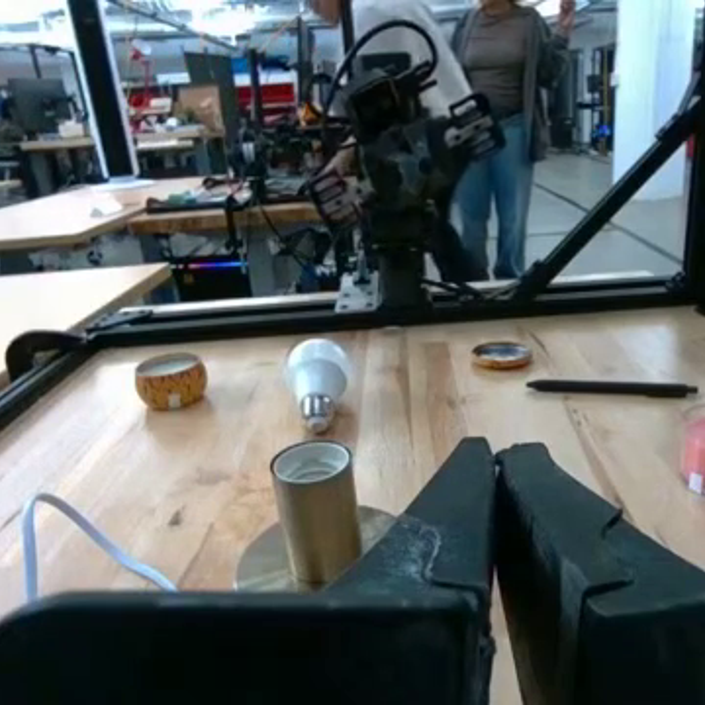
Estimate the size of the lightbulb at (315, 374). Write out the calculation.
Physical span ≈ 6.7 cm
Opposite edges: (300, 410), (331, 340)
Span in the image = sqrt((331 - 300)^2 + (410 - 340)^2) = 77 px
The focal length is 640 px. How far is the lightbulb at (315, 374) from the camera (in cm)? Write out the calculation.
Distance = focal length * physical span / span in the image = 640 * 6.7 / 77 = 55.7 cm
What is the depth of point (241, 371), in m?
0.649
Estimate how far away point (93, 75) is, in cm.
313.1
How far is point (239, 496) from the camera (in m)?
0.433
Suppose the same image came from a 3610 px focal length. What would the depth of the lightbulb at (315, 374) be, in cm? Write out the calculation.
Distance = focal length * physical span / span in the image = 3610 * 6.7 / 77 = 314.1 cm
